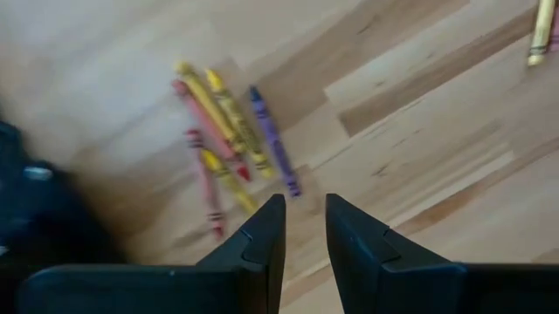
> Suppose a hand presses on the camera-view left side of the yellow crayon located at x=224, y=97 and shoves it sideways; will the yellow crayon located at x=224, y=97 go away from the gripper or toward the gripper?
Toward the gripper
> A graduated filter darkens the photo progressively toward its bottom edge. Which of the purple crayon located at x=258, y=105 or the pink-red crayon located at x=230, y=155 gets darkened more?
The pink-red crayon
